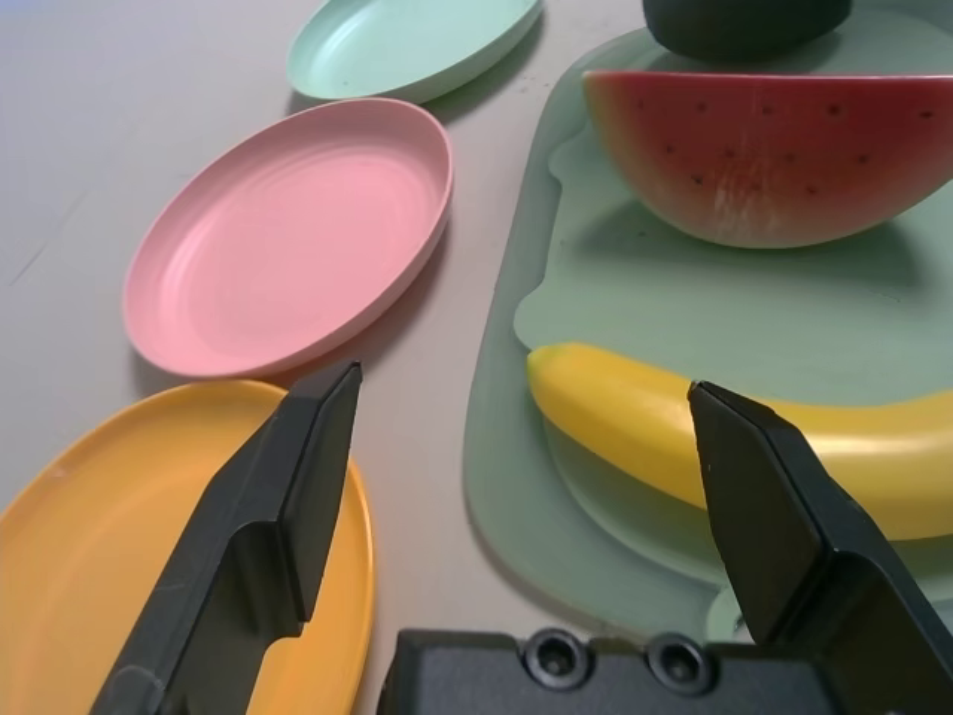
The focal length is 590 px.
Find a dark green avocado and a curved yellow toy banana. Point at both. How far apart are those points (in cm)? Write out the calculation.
Dark green avocado: pixel (712, 30), depth ≈ 28.4 cm
Curved yellow toy banana: pixel (620, 405), depth ≈ 17.0 cm
Gap in the image plane ≈ 18.9 cm
Depth gap = 28.4 − 17.0 = 11.4 cm
Distance = √(gap in the image plane² + depth gap²) = √(18.9² + 11.4²) = 22.1 cm
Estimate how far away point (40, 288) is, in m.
0.389
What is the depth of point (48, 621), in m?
0.226
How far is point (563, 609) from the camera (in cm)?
17.6
